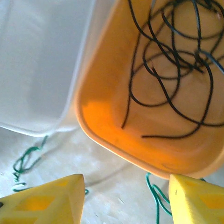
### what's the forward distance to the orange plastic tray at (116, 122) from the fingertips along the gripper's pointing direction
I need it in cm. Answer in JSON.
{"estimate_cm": 15.0}

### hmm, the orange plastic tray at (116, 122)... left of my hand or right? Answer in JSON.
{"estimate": "left"}

